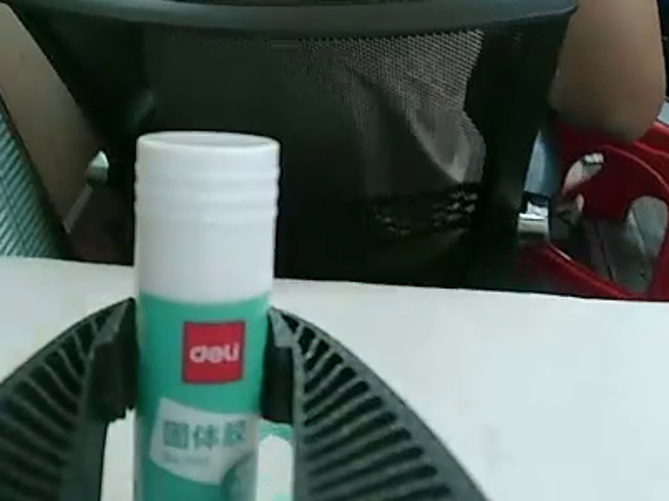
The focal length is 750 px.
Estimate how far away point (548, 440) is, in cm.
42.6
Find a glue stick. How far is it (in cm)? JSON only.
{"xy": [206, 203], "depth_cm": 12.4}
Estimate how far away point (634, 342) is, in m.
0.470
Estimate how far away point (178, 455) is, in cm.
12.9
